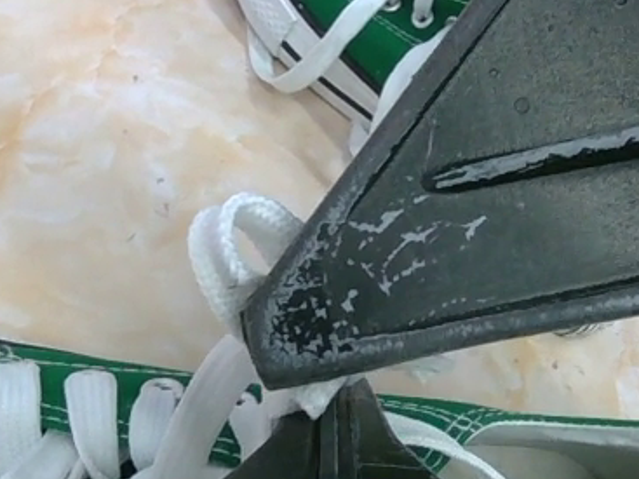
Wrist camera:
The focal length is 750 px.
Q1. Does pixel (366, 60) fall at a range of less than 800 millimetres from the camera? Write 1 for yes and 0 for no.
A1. 1

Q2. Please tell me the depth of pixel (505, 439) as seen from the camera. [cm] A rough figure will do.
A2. Roughly 20 centimetres.

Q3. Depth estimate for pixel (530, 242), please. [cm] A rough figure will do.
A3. Roughly 11 centimetres.

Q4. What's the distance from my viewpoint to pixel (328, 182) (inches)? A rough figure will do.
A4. Roughly 12 inches.

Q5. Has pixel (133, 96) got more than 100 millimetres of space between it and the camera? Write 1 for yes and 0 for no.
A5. 1

